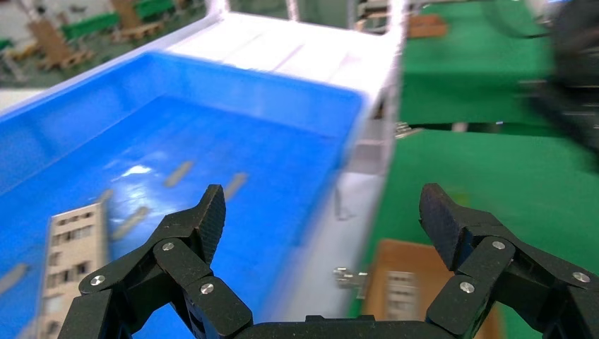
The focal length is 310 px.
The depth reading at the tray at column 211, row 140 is 40.2cm.
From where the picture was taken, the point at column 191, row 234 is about 11.6cm away.
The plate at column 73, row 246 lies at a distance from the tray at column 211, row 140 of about 18.9cm.
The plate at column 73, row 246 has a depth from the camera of 27.4cm.
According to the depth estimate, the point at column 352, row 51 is 64.5cm from the camera.
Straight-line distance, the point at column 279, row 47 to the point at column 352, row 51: 15.4cm.
